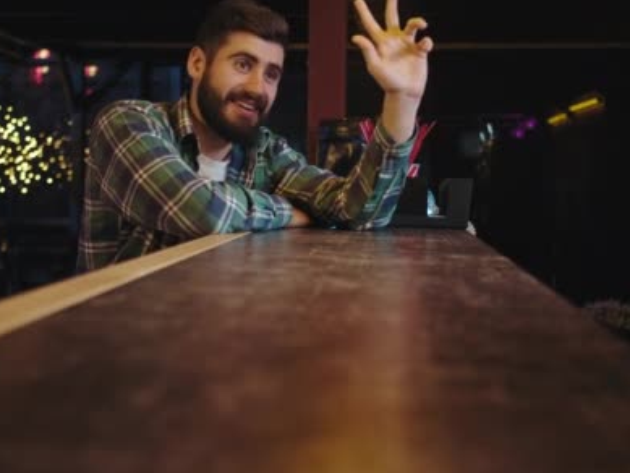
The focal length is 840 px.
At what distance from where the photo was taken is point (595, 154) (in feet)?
32.2

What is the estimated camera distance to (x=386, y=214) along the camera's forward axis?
255 centimetres

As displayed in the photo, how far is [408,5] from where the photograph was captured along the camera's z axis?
633 cm

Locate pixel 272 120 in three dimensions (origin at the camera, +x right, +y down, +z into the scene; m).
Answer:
(-0.53, -1.45, 10.57)

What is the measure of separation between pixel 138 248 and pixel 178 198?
345 millimetres

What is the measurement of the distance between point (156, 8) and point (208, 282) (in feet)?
19.4

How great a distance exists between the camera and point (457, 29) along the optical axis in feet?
24.0

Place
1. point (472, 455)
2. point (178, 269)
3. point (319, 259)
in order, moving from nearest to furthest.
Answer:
point (472, 455) < point (178, 269) < point (319, 259)

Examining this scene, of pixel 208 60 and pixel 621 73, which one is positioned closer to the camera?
pixel 208 60

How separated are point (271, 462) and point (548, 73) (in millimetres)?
9847

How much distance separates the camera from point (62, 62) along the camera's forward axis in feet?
27.9

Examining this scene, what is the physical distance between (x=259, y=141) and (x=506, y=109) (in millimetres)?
9230

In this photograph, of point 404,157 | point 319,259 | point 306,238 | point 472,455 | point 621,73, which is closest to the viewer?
point 472,455

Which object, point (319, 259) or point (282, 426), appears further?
point (319, 259)

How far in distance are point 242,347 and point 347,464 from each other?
24cm

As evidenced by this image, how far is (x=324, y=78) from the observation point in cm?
371

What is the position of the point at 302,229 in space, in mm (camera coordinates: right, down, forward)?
(-38, -21, 2469)

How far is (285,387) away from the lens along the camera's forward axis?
467 millimetres

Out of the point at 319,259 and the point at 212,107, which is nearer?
the point at 319,259

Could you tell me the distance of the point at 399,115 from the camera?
234 cm

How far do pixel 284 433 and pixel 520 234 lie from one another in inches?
521

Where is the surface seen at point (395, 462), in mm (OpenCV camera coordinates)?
(33, 93, 349)

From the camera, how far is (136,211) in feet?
7.29
